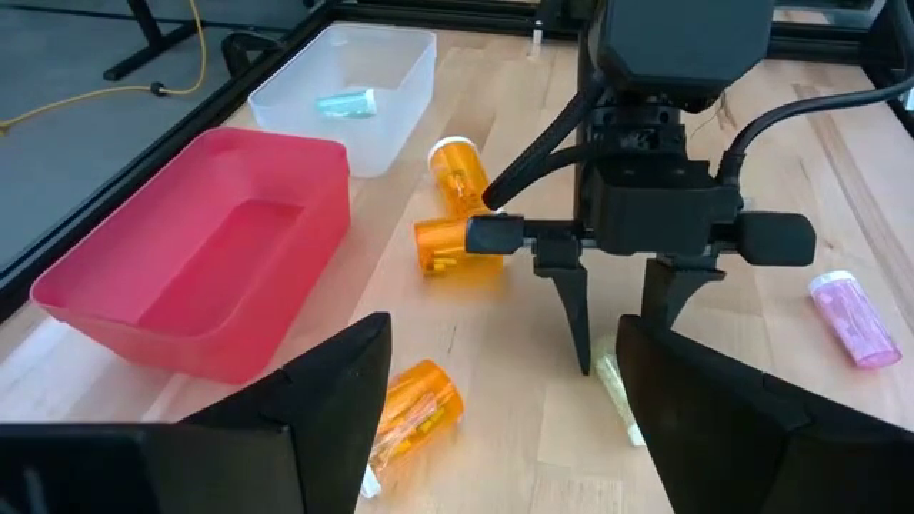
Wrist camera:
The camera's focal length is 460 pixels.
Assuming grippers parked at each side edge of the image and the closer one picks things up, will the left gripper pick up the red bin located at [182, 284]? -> Yes.
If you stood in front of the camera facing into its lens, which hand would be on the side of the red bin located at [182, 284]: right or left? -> Right.
